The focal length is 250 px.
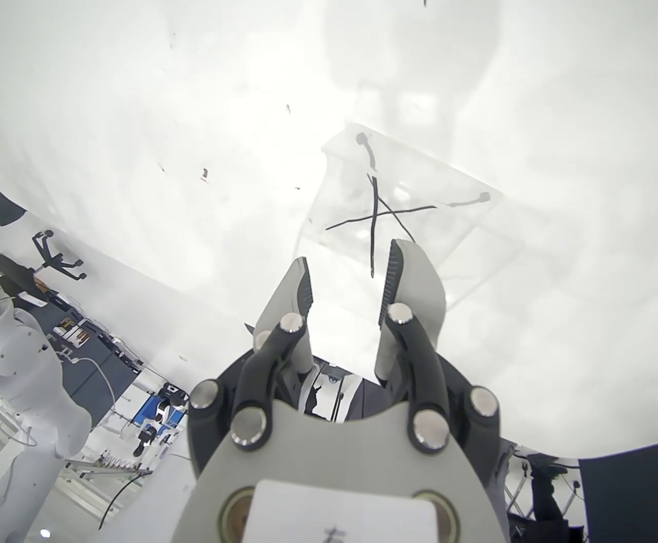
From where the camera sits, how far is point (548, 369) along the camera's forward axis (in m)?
0.19

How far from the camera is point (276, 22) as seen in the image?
10.9 centimetres

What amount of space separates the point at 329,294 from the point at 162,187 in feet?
0.59

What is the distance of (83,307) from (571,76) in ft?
15.30

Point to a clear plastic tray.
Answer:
[453, 230]

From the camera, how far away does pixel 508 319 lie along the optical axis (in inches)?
6.77

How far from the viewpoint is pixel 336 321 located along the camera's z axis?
24.6cm

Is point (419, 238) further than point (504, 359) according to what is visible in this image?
No

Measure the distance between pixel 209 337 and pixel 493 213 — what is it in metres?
2.47

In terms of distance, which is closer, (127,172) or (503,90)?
(503,90)

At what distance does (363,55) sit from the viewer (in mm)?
107

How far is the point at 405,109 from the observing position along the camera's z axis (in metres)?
0.12

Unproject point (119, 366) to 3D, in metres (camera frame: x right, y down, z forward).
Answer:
(-3.106, 1.581, 3.232)

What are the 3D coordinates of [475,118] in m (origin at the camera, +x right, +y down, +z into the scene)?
(0.064, -0.063, 0.108)

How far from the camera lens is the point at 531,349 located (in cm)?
18.2

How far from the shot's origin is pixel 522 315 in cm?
16.6

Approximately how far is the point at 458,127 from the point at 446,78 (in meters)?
0.02
